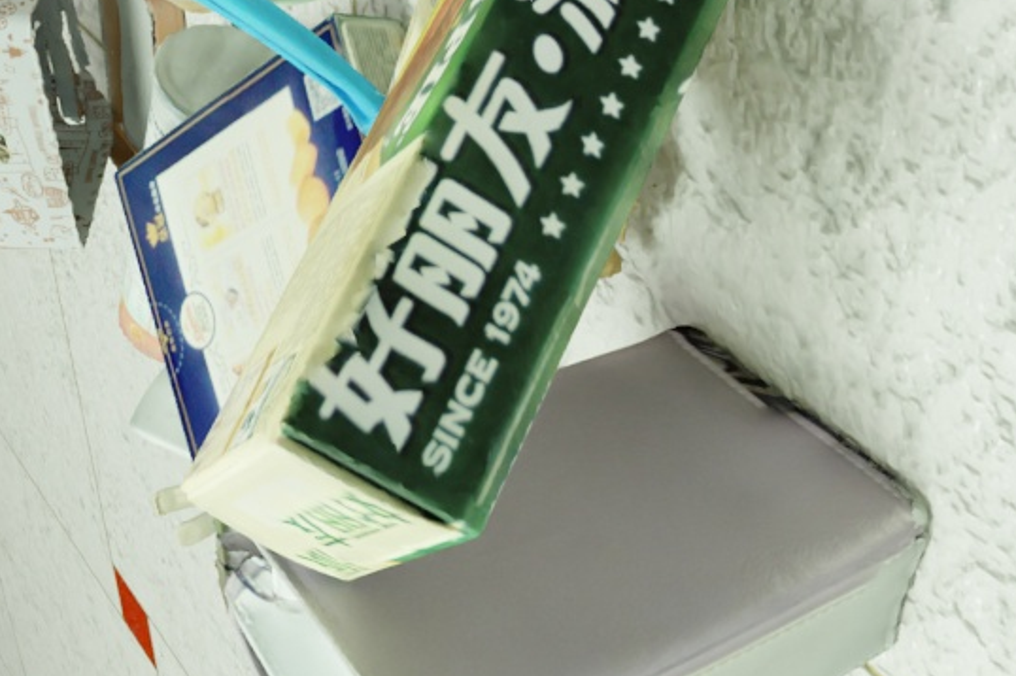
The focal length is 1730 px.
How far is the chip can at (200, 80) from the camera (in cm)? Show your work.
Edges: (200, 24), (157, 357)
Physical size across the line of sight ≈ 18.5 cm
Size in pixels = √((200 - 157)² + (357 - 24)²) = 336 px
Distance = focal length · physical size / size in pixels = 1730 · 18.5 / 336 = 95.3 cm
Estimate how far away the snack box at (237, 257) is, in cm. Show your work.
Edges: (367, 17), (146, 437)
Physical size across the line of sight ≈ 21.8 cm
Size in pixels = √((367 - 146)² + (437 - 17)²) = 475 px
Distance = focal length · physical size / size in pixels = 1730 · 21.8 / 475 = 79.4 cm
